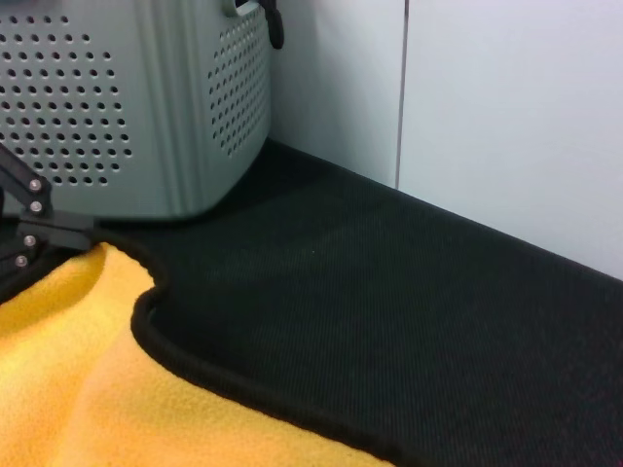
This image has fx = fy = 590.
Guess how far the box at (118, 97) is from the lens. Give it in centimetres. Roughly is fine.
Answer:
approximately 35 centimetres
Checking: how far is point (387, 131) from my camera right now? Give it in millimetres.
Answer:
approximately 510 millimetres
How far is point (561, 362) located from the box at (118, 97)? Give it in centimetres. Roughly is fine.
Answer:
approximately 29 centimetres
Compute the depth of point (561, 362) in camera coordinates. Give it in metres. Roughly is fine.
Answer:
approximately 0.30 metres
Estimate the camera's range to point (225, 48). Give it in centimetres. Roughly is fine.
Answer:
approximately 40 centimetres
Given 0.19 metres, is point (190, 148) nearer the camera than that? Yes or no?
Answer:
no
